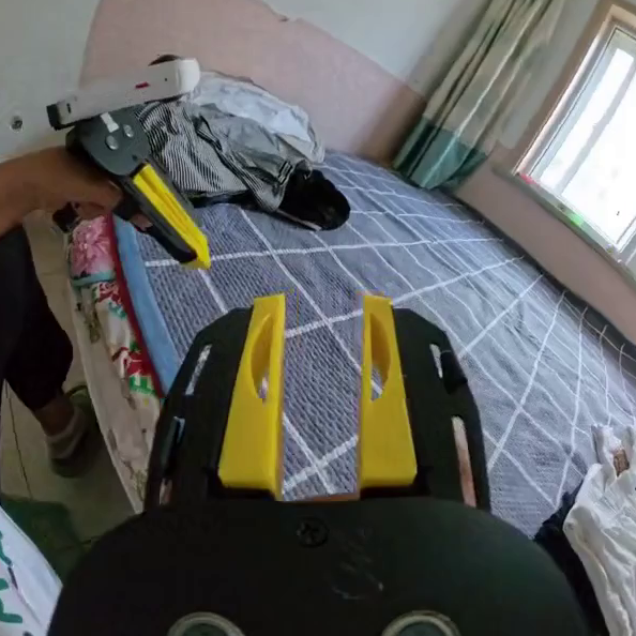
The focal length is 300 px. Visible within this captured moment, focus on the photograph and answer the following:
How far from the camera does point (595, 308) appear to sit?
1.20 metres

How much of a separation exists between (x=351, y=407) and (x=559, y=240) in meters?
1.64

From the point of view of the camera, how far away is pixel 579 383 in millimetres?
686

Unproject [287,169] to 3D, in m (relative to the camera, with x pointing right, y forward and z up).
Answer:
(-0.072, 0.628, 0.334)

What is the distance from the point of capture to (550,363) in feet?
2.28

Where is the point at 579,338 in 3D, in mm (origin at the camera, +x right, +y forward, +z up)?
(1105, 973, -104)

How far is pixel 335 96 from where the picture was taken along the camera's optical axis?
3.782 ft

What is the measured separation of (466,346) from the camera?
581mm

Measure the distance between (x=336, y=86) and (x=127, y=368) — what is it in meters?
1.41

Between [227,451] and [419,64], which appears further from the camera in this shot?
[419,64]

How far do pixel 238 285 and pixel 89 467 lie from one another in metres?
0.49

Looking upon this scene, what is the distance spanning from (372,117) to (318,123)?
33.9 cm

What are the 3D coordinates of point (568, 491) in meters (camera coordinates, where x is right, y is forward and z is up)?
(0.449, 0.375, -0.327)

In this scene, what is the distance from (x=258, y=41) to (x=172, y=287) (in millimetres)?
1055

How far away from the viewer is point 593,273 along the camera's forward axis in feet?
3.84

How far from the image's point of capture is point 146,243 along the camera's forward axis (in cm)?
39.4

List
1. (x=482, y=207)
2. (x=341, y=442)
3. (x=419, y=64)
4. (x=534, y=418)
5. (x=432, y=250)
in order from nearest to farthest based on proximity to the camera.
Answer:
(x=341, y=442) < (x=534, y=418) < (x=432, y=250) < (x=419, y=64) < (x=482, y=207)

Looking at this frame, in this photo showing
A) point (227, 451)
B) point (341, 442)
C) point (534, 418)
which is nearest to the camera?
point (227, 451)

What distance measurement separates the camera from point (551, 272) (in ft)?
4.40

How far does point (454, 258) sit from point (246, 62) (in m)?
1.04

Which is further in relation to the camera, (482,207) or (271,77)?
(482,207)

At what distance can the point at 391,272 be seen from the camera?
2.141ft

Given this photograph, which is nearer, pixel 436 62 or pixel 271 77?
pixel 271 77
